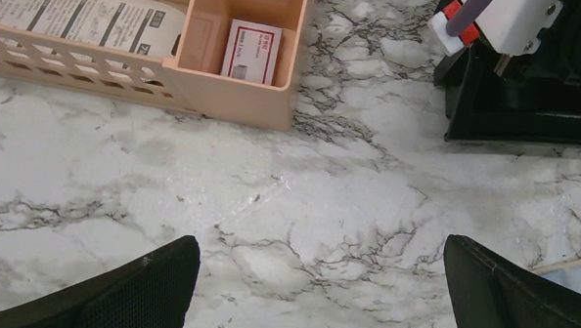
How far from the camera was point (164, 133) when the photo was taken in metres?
0.328

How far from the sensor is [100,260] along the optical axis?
1.023 ft

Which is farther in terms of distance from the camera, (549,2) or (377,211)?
(377,211)

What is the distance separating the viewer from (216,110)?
308mm

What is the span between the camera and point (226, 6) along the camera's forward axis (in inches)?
12.33

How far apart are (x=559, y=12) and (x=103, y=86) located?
28.8 centimetres

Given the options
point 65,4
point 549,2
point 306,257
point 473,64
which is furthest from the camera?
point 65,4

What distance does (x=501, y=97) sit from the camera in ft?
0.918

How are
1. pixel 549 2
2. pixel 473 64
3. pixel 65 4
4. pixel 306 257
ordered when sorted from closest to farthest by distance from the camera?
pixel 549 2 → pixel 473 64 → pixel 306 257 → pixel 65 4

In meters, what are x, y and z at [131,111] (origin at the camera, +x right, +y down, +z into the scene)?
(-0.116, -0.038, 0.332)

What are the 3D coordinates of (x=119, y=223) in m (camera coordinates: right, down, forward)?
(-0.120, 0.043, 0.316)

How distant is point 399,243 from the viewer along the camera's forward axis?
0.308m

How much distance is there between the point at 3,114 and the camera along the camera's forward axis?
0.333 m

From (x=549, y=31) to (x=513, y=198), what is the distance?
0.147 m

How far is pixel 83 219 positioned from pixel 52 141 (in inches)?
2.44

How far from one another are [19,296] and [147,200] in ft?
0.347

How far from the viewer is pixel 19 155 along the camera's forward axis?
0.327 meters

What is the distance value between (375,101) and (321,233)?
111 mm

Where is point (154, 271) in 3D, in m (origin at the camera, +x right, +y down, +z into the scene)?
(-0.036, 0.029, 0.115)

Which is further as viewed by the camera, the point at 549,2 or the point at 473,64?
the point at 473,64

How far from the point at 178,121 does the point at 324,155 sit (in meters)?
0.111

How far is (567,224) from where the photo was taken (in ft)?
1.009

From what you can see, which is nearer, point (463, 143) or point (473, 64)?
point (473, 64)
